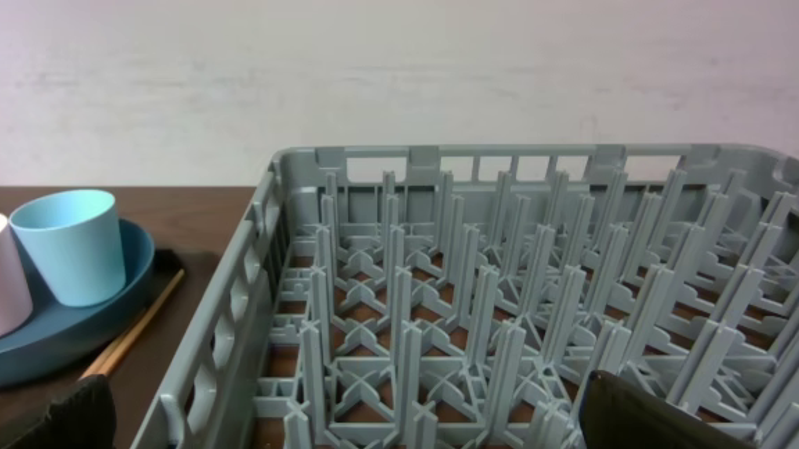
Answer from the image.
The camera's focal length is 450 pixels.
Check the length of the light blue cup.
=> It comes to about 9.8 cm.
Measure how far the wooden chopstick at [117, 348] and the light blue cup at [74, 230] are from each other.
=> Estimated: 9.4 cm.
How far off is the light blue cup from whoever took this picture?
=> Approximately 33.6 cm.
